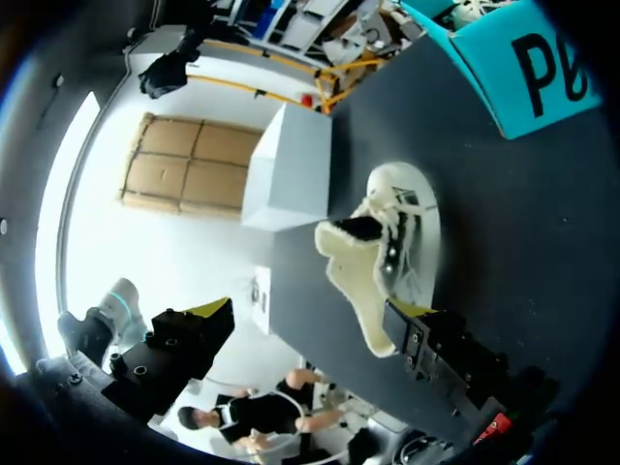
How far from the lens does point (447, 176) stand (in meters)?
0.22

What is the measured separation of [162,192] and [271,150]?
3.446 feet

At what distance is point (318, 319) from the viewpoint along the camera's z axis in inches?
17.49

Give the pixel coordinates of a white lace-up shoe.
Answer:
(392, 243)

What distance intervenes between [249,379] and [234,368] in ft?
0.58

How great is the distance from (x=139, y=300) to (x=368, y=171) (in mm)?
1684

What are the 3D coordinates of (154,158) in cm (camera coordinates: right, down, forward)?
(-118.8, -54.9, 116.6)

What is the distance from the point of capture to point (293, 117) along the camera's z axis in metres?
0.45

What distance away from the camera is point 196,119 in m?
1.35

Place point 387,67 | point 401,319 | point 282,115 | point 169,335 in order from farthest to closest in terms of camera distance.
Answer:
point 282,115 > point 387,67 > point 401,319 > point 169,335

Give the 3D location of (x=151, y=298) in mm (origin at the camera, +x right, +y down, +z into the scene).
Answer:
(-1183, 512, 1132)

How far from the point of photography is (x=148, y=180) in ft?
3.74

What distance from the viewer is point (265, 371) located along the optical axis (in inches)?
58.24

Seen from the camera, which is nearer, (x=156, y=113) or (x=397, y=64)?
(x=397, y=64)

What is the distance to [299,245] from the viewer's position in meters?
0.58

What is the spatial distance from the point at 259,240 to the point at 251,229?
4.33 inches

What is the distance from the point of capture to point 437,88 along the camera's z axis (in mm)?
219

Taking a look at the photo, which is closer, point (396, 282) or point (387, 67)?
point (396, 282)
